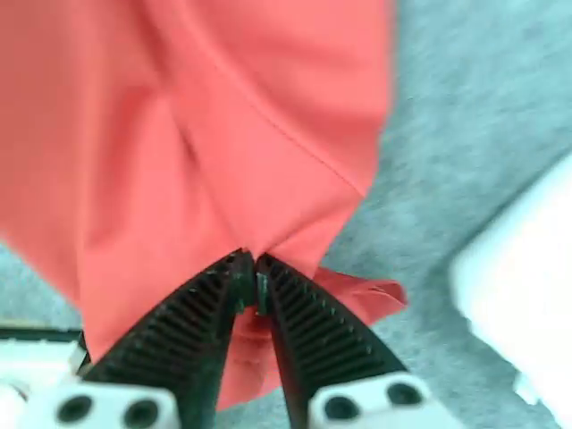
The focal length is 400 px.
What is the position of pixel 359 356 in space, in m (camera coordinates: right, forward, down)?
(0.017, 0.089, 0.032)

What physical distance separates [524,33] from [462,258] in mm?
99

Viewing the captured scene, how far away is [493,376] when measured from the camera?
9.48 inches

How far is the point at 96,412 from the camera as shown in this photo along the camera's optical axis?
7.0cm

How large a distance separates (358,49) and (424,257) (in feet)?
0.357

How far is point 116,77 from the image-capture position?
15.9 centimetres

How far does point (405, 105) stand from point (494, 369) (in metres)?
0.168

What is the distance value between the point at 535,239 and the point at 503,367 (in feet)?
0.339

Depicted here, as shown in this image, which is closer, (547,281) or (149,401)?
(149,401)

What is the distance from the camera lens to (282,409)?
241 mm

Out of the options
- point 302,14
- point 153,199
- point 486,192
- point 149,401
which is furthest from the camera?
point 486,192

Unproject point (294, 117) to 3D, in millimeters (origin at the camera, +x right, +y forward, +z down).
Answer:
(5, 155, -35)

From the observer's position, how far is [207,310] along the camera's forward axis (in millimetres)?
103

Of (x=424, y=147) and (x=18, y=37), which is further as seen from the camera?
(x=424, y=147)

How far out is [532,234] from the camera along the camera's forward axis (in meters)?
0.177

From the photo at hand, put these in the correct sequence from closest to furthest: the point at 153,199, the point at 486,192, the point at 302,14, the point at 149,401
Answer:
the point at 149,401
the point at 302,14
the point at 153,199
the point at 486,192

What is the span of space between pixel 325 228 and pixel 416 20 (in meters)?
0.091

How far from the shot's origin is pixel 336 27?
153 mm

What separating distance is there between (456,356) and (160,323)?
0.196 metres

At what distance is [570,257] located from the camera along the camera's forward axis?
0.180 metres

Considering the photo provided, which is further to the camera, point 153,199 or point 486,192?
point 486,192

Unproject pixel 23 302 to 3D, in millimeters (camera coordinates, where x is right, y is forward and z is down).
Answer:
(-129, 204, 47)

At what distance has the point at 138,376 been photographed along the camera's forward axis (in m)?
0.082
